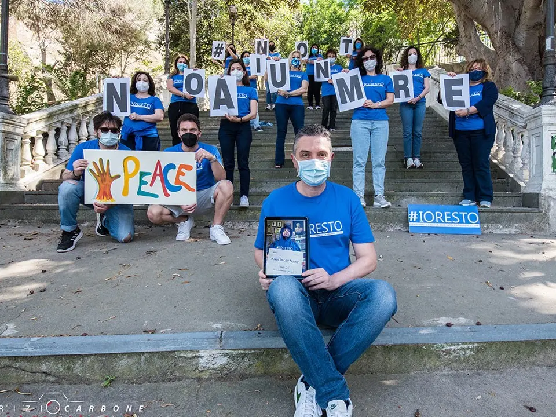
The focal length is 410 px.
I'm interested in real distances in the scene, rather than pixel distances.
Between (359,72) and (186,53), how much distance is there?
21.2 meters

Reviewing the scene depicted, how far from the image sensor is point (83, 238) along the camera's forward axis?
16.4 ft

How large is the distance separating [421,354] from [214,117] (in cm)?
928

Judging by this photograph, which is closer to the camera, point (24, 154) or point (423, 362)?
point (423, 362)

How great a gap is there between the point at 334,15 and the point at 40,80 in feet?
88.3

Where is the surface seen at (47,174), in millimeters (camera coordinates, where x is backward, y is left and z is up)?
(-7238, 4013, 600)

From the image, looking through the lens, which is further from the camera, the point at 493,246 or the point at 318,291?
the point at 493,246

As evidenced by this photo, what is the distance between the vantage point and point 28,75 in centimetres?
1822

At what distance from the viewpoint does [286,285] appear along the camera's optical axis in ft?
6.89

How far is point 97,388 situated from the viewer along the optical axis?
224 centimetres

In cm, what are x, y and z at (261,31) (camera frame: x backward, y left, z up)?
(-2334, 92, 999)

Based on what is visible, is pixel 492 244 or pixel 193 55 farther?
pixel 193 55

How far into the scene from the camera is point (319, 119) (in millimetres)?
10449

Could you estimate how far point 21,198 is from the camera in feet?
21.0

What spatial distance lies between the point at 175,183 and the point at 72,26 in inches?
812

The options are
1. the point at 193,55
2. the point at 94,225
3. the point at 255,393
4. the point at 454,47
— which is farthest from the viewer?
the point at 454,47

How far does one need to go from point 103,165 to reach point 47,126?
378 centimetres

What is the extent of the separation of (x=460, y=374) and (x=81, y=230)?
4325 millimetres

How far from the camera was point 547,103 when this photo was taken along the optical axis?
5668 millimetres

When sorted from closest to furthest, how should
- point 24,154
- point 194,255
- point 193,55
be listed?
point 194,255 < point 24,154 < point 193,55

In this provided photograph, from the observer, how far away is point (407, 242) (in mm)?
4819

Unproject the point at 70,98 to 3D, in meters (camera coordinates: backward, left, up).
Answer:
(-12.67, 6.32, 3.36)

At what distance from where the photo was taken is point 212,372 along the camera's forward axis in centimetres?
232
